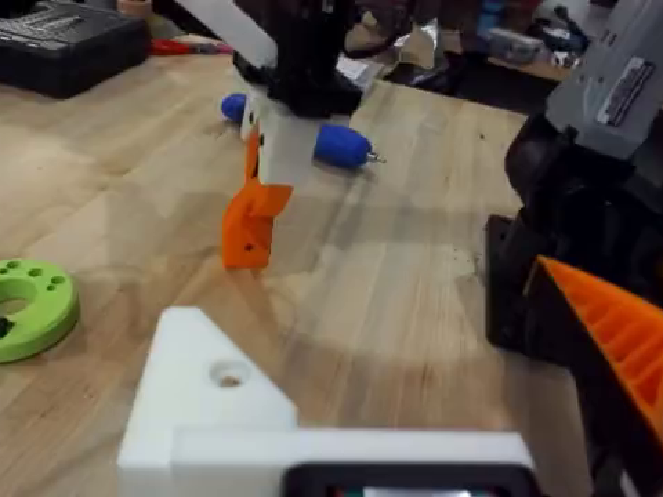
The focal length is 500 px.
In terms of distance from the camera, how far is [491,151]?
2.433 feet

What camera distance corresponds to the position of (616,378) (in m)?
0.13

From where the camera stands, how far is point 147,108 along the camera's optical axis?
2.158ft

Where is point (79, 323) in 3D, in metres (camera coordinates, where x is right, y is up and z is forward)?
(-0.183, -0.055, 0.353)

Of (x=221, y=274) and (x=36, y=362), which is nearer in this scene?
(x=36, y=362)

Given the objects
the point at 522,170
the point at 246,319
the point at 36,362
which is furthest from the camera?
the point at 522,170

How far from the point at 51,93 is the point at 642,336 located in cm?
70.2

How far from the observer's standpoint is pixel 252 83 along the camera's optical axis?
0.34m

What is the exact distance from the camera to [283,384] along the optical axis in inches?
13.68

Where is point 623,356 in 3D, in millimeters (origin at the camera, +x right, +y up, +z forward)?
(74, -27, 132)

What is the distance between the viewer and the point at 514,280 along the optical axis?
1.523 ft

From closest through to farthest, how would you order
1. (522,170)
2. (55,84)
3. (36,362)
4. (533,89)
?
1. (36,362)
2. (522,170)
3. (55,84)
4. (533,89)

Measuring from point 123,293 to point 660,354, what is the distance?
35.6 centimetres

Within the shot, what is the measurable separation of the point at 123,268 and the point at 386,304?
8.81 inches

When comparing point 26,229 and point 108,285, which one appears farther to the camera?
point 26,229

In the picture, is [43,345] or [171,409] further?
[43,345]

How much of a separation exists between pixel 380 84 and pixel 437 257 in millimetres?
489

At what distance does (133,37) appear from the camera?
0.74 m

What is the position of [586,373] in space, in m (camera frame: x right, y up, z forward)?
(0.068, -0.034, 0.140)

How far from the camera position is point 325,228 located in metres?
0.51

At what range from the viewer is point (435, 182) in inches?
24.88

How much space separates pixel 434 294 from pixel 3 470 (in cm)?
34.6

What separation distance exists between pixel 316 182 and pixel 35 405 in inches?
14.55
